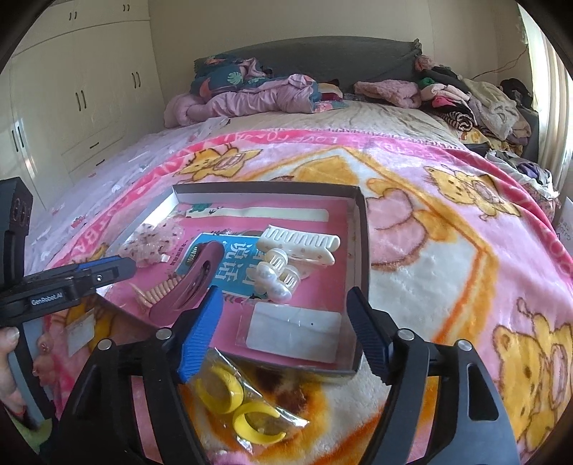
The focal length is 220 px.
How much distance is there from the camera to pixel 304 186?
0.287 meters

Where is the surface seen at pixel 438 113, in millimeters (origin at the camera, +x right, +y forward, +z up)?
(1002, 1004, 792)

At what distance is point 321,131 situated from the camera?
1.985ft

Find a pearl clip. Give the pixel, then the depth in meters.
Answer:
(276, 282), 0.177 meters

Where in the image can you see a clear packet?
(293, 331)

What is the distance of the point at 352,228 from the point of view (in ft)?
0.844

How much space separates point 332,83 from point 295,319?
190.8cm

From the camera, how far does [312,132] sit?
1.993 ft

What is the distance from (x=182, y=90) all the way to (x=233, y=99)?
1.570 meters

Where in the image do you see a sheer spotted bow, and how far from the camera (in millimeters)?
(153, 243), 227 millimeters

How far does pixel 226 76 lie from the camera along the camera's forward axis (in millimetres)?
1084

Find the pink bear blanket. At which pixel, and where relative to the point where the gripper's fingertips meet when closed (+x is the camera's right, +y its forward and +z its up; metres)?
(447, 272), offset (0.173, 0.055, -0.003)

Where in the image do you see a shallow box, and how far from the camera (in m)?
(361, 250), 0.199 m

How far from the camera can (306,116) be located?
0.942 m

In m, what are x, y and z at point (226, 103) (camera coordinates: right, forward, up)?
(-0.356, 1.137, 0.804)

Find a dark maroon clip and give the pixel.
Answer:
[201,279]

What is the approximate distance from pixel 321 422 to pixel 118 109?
9.058ft

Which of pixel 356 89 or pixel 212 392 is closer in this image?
pixel 212 392

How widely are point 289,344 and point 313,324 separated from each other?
0.023m

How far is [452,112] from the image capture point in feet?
2.974

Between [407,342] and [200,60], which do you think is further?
[200,60]

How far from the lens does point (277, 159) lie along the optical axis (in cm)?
45.6

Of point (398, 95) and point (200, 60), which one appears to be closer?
point (398, 95)
